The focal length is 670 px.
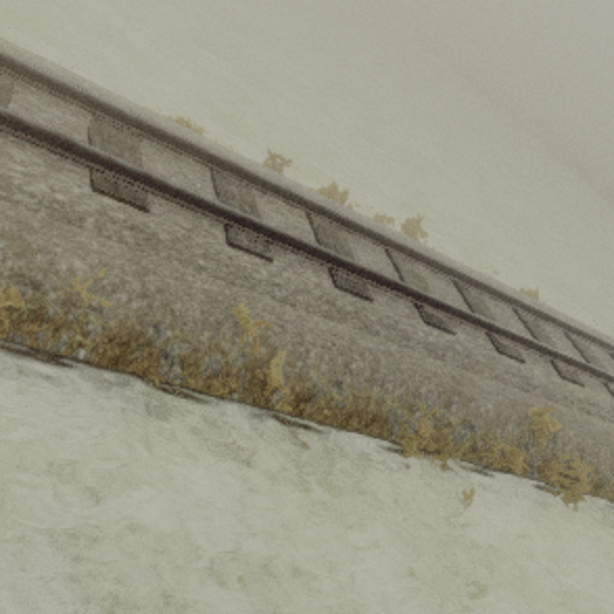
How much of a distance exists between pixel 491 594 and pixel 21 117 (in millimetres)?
6907

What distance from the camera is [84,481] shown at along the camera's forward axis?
5.98 meters

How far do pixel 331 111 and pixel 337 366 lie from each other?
683 inches

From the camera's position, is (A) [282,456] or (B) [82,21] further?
(B) [82,21]

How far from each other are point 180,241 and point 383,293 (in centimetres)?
290

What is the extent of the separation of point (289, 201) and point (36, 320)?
4661 mm

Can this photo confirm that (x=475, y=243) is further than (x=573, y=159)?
No

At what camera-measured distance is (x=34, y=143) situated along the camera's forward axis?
25.0ft

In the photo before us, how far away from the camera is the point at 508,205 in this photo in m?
26.9

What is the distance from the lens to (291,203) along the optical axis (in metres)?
10.1

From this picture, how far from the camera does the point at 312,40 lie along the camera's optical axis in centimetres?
3310

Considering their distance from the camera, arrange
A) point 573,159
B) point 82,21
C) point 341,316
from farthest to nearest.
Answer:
point 573,159 → point 82,21 → point 341,316

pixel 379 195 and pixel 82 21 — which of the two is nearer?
pixel 82 21

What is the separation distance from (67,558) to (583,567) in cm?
655

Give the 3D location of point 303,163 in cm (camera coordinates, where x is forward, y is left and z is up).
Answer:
(1729, -8, 328)

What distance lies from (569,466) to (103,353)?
6.30 m

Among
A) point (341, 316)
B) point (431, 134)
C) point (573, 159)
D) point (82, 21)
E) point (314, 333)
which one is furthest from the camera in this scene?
point (573, 159)

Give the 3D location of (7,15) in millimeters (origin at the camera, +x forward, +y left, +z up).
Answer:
(14796, 5273, 5111)

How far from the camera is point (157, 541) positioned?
5.73m

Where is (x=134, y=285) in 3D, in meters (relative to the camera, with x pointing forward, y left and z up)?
(6.77, 1.54, 0.14)
